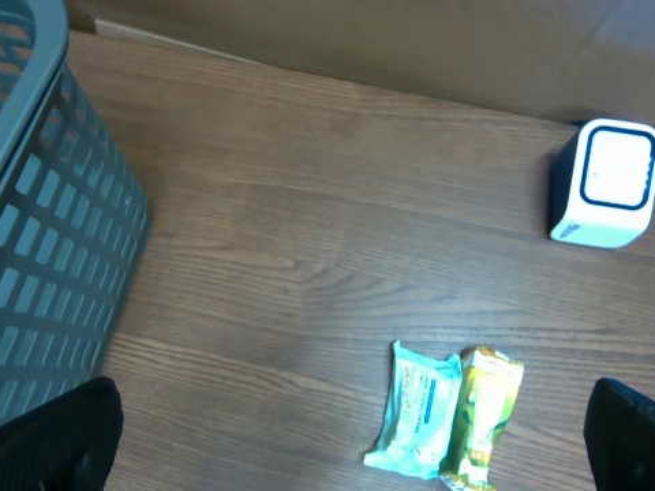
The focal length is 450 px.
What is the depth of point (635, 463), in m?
0.07
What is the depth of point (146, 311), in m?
0.50
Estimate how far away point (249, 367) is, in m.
0.48
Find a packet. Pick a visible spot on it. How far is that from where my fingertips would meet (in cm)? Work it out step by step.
Where the fingertips would meet: pixel (342, 404), depth ≈ 9.5 cm
Packet: pixel (408, 454), depth ≈ 43.0 cm
Ahead = object depth − fingertip depth = 43.0 − 9.5 = 33.5 cm
Right of the fingertips ≈ 6.1 cm
Down from the fingertips ≈ 16.8 cm
Distance = √(ahead² + right² + down²) = √(33.5² + 6.1² + 16.8²) = 38.0 cm
